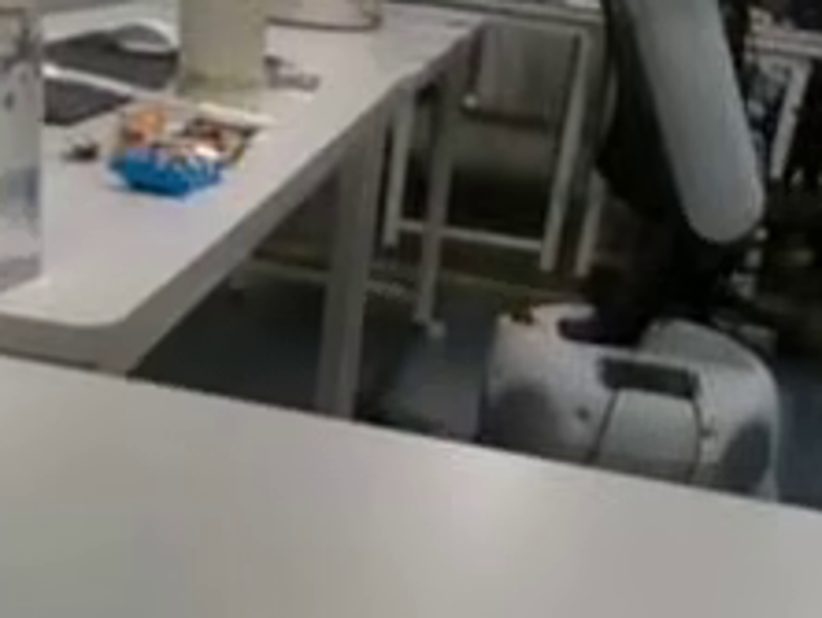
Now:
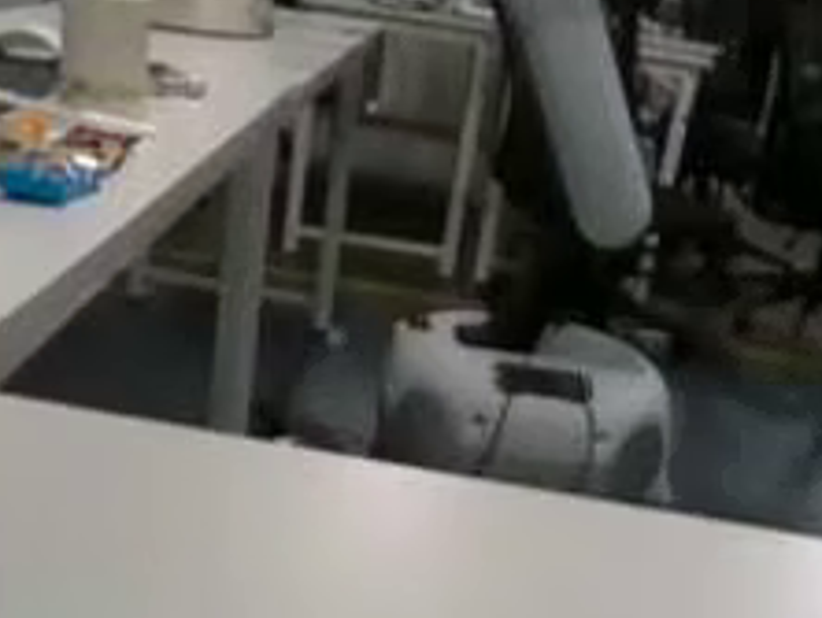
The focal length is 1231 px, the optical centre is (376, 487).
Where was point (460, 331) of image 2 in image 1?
[564, 325]
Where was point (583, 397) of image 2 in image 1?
[690, 394]
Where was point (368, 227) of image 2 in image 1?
[469, 221]
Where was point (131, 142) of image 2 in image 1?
[249, 133]
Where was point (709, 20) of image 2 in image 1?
[821, 8]
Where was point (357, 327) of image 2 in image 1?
[458, 321]
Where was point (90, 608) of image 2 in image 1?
[236, 594]
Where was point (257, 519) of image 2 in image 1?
[396, 509]
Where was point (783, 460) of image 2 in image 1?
out of view
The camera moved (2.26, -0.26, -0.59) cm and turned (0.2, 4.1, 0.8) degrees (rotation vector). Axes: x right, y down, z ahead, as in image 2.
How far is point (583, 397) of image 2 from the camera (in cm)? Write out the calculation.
In image 1: (690, 394)
Lens distortion: small
With the camera's turn undone = (690, 394) rotated by (-0.2, -4.1, -0.8) degrees = (596, 396)
Parallax in x = 596 − 583 = 13 px
Pixels from centre = 596 − 376 = 220 px
Depth = (focal length × move right − pixels from centre × move ahead) / parallax = (1231 × 2.26 − 220 × (-0.59)) / 13 = (2782.06 − (-129.8)) / 13 = 2911.86 / 13 = 224.0 cm
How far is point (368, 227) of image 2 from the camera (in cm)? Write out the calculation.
In image 1: (469, 221)
Lens distortion: small
With the camera's turn undone = (469, 221) rotated by (-0.2, -4.1, -0.8) degrees = (377, 226)
Parallax in x = 377 − 368 = 9 px, too small to triangulate
Depth by eye ≈ 411.7 cm
